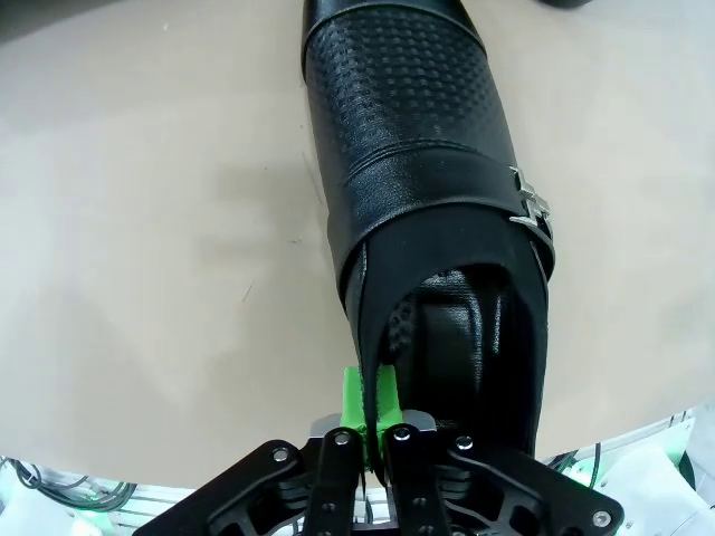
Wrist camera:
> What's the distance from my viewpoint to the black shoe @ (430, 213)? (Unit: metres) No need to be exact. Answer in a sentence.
The black shoe @ (430, 213) is at a depth of 0.11 metres.
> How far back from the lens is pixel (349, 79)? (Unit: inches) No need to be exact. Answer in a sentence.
Along the camera's viewing axis, pixel (349, 79) is 5 inches out.
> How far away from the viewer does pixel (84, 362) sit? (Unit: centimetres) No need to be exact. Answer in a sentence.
In this image, the depth of pixel (84, 362) is roughly 20 centimetres.
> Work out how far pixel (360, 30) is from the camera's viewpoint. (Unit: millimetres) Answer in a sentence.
In this image, the depth of pixel (360, 30) is roughly 132 millimetres.
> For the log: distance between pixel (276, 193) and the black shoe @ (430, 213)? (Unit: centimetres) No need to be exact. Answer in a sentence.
The distance of pixel (276, 193) from the black shoe @ (430, 213) is about 10 centimetres.
